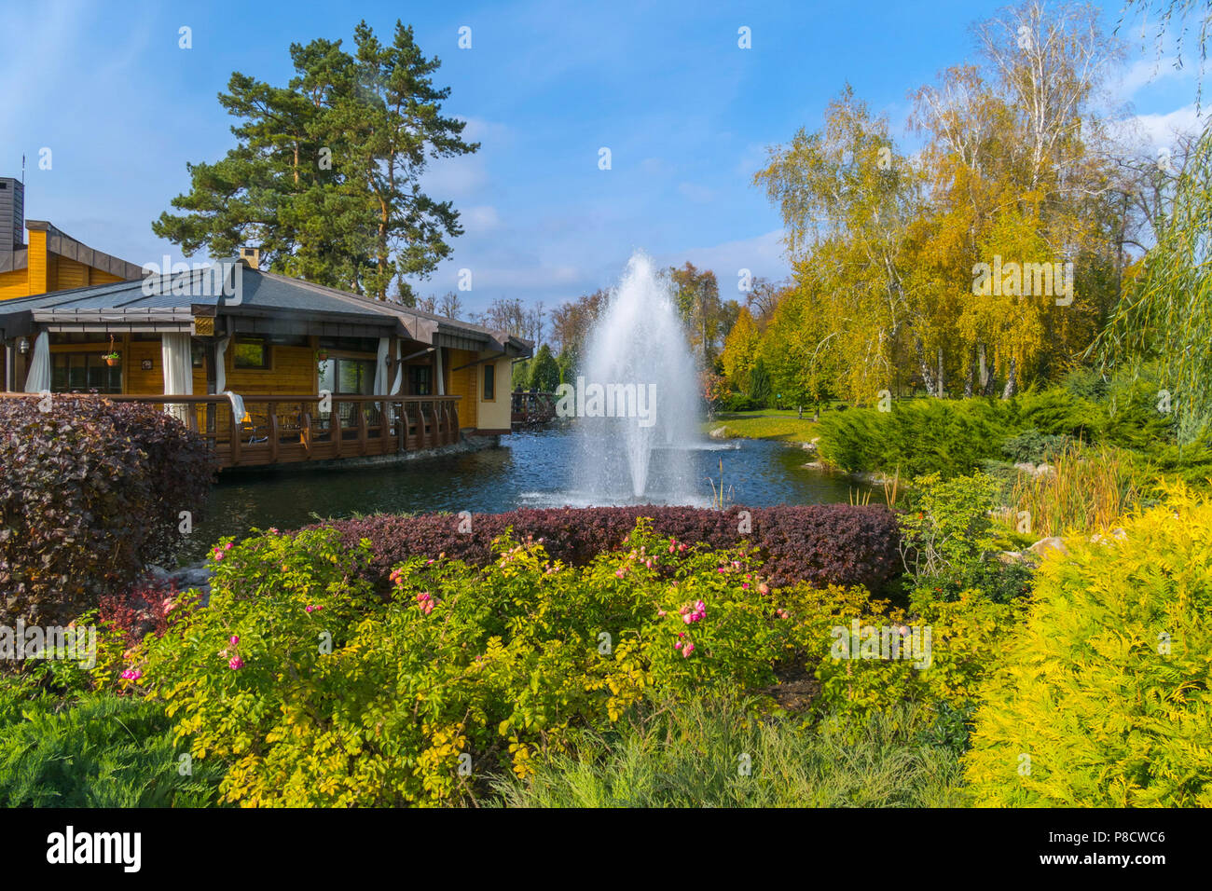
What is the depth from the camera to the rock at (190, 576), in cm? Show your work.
Edges: (176, 582), (211, 572)
Real size across the line of sight ≈ 31.6 cm
Apparent size = √((211 - 176)² + (582 - 572)²) = 36 px
Focal length ≈ 700 px
Depth = focal length · real size / apparent size = 700 · 31.6 / 36 = 614.4 cm
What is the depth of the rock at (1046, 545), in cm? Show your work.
Edges: (1027, 552), (1064, 541)
Real size across the line of sight ≈ 34.3 cm
Apparent size = √((1064 - 1027)² + (552 - 541)²) = 39 px
Depth = focal length · real size / apparent size = 700 · 34.3 / 39 = 615.6 cm
